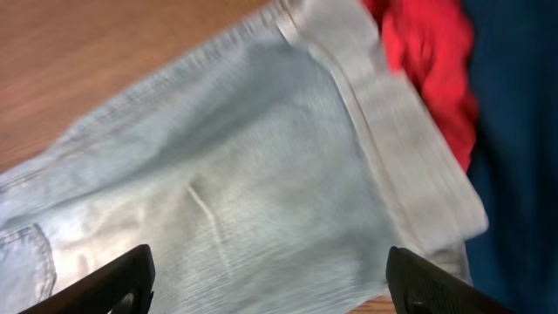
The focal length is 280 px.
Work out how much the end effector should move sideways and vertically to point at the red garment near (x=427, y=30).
Right by 8.3 cm, up by 7.0 cm

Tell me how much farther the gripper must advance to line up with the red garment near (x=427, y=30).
9.9 cm

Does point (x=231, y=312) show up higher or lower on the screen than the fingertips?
Lower

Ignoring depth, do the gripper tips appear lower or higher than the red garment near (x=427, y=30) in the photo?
Lower

